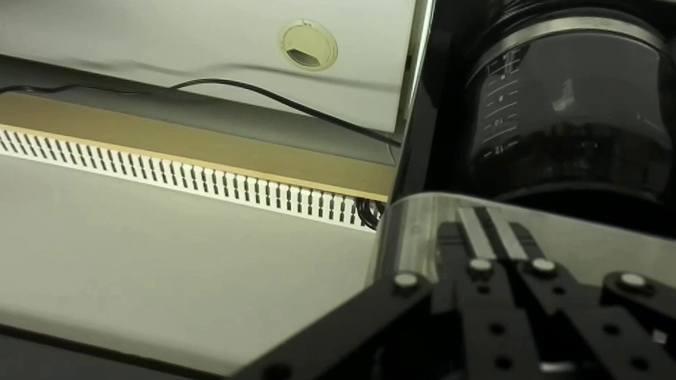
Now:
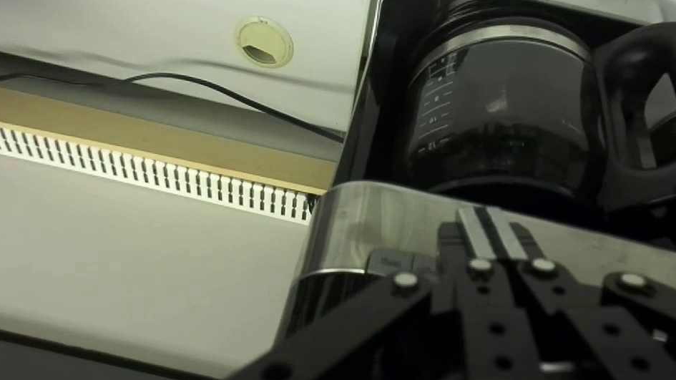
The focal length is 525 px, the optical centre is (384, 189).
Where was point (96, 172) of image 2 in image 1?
[146, 180]
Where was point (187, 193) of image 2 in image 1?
[236, 199]
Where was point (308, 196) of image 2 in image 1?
[357, 200]
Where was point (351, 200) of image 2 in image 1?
[421, 213]
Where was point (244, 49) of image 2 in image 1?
[288, 52]
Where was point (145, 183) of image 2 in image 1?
[194, 190]
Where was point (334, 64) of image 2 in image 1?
[380, 64]
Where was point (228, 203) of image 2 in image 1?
[277, 209]
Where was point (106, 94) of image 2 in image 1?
[154, 102]
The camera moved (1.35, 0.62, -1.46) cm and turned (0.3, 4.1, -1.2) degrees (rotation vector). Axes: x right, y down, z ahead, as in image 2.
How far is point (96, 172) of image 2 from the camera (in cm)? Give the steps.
Same point in image 1: (146, 180)
Lens distortion: small
Corrected for the turn = (146, 180) rotated by (-0.3, -4.1, 1.2) degrees = (99, 177)
Parallax in y = 177 - 172 = 5 px, too small to triangulate
Estimated depth ~ 65.1 cm
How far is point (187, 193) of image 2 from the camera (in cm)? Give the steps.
Same point in image 1: (236, 199)
Lens distortion: small
Corrected for the turn = (236, 199) rotated by (-0.3, -4.1, 1.2) degrees = (194, 198)
Parallax in x = 194 - 187 = 7 px, too small to triangulate
Estimated depth ~ 65.4 cm
